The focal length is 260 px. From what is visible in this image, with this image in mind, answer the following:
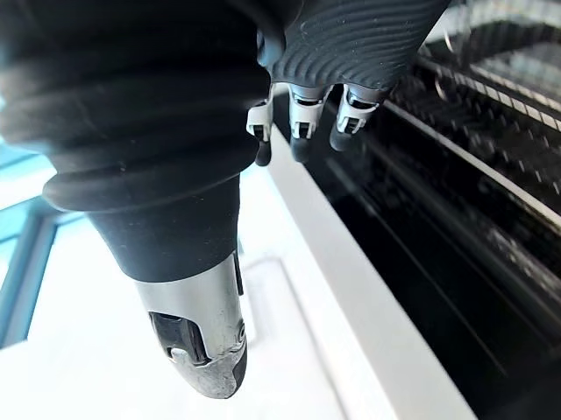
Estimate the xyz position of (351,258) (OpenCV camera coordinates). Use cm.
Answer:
(6.6, 3.3, 23.0)

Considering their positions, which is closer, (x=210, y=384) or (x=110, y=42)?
(x=110, y=42)

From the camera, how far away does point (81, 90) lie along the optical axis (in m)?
0.042

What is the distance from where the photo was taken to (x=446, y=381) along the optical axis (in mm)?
161

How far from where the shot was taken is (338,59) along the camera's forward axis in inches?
3.52

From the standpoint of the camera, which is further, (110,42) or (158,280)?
(158,280)

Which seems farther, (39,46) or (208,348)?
(208,348)

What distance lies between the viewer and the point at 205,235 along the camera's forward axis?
2.44 inches

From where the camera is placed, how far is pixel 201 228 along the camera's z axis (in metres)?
0.060

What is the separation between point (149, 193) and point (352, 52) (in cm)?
7.8

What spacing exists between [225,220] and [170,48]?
3.6 cm

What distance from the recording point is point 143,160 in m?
0.050

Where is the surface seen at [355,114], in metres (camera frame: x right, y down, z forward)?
(0.045, -0.059, 0.147)

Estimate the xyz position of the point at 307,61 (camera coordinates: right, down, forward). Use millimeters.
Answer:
(11, -53, 88)

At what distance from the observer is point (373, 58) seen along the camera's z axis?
0.293 feet

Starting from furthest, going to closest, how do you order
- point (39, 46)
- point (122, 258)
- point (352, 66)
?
point (352, 66), point (122, 258), point (39, 46)

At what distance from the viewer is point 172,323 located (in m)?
0.066

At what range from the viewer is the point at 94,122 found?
4.5 cm

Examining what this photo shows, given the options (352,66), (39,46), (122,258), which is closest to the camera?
(39,46)

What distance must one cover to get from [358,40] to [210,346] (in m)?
0.098

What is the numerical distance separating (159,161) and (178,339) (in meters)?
0.045

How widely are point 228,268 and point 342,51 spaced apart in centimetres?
7.6
